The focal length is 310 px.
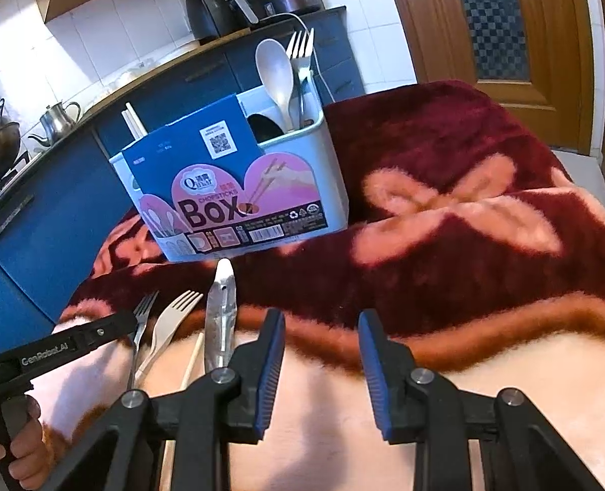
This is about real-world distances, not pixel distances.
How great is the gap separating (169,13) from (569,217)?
158.0cm

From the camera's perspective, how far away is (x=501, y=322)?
12.8cm

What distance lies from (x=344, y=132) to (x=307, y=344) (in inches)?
11.25

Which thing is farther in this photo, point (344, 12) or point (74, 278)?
point (344, 12)

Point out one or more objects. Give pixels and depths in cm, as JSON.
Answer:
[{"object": "utensil box", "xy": [239, 193], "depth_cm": 21.9}]

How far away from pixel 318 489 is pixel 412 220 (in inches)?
6.90

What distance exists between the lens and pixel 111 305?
267mm

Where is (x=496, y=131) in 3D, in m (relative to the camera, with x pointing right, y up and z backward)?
(0.191, 0.113, -0.245)

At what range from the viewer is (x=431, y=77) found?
3.857 ft

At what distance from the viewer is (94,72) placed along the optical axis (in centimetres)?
86.9

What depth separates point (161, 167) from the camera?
8.54 inches

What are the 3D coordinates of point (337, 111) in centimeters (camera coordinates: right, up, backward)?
(5.1, 20.5, -43.6)

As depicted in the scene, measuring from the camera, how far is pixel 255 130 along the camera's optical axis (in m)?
0.242

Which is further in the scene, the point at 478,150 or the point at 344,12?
the point at 344,12

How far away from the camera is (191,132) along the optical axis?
19.6 cm

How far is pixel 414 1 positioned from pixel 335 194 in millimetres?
1313

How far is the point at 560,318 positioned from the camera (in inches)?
4.38

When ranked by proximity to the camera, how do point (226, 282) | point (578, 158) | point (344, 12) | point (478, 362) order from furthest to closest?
1. point (344, 12)
2. point (578, 158)
3. point (226, 282)
4. point (478, 362)
